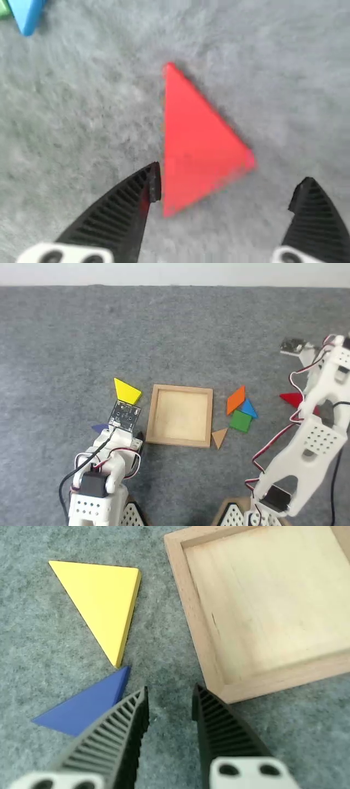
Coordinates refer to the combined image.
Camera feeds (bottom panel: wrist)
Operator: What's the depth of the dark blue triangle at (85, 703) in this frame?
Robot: Approx. 13.8 centimeters
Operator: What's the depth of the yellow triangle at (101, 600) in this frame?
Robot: Approx. 15.4 centimeters
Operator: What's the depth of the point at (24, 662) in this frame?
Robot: Approx. 16.0 centimeters
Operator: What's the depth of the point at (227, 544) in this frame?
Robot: Approx. 15.6 centimeters
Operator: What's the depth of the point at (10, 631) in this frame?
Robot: Approx. 16.6 centimeters
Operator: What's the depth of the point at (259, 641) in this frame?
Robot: Approx. 14.3 centimeters
